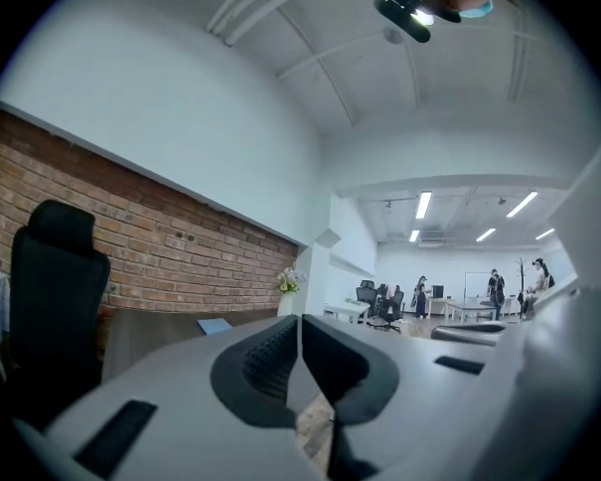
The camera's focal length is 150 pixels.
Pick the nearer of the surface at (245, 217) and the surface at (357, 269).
the surface at (245, 217)
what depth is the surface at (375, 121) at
~1.56 m
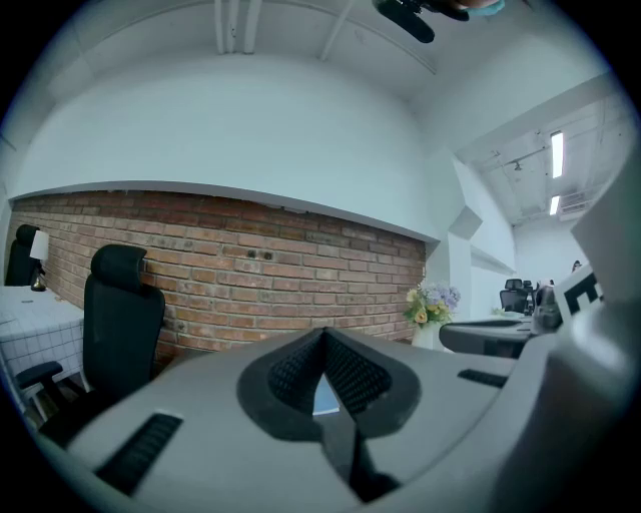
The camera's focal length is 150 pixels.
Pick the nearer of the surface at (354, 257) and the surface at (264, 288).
the surface at (264, 288)
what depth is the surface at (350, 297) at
~0.75 m
